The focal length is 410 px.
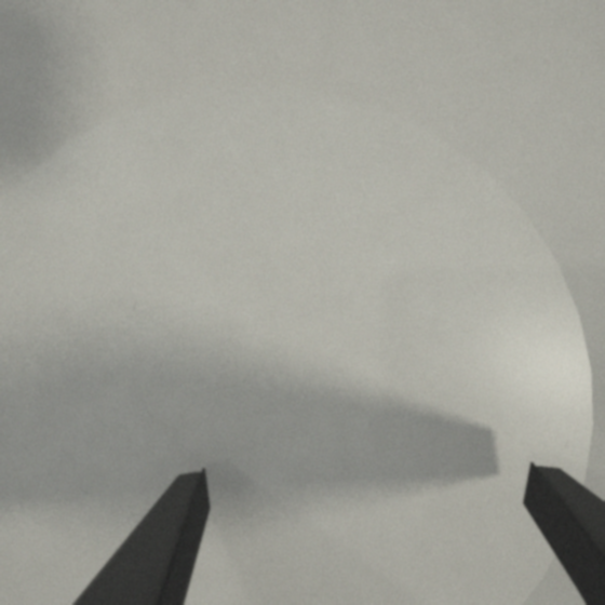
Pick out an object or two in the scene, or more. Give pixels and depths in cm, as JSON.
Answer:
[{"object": "plate", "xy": [300, 291], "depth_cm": 8.0}]

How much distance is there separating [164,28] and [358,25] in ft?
0.11

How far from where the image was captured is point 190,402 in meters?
0.08

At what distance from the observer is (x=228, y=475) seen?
84 mm

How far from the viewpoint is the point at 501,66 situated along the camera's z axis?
7.2 cm

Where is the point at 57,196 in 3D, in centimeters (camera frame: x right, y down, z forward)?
(-4.6, -2.0, 7.7)

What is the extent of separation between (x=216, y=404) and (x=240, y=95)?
0.06 meters

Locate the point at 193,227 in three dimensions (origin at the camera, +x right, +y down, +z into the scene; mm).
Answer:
(-21, -14, 78)

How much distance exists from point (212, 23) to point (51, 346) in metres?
0.07

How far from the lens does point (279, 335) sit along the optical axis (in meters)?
0.08

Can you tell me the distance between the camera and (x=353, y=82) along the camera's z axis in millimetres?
75

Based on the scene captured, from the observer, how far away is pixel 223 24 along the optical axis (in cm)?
7.1

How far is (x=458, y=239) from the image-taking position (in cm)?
8.0

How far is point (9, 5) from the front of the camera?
0.221 feet

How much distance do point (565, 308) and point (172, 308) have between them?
79mm
